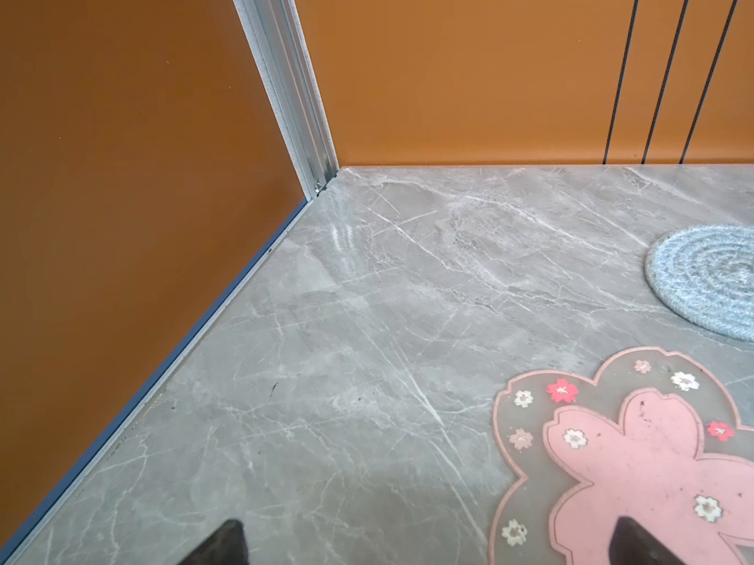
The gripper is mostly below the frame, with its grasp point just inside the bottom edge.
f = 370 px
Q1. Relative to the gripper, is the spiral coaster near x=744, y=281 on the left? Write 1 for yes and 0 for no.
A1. 0

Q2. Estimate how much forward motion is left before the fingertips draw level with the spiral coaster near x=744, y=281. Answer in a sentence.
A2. Counting only the direction the gripper points, the spiral coaster near x=744, y=281 is ahead of the jaw tips by 15.8 centimetres.

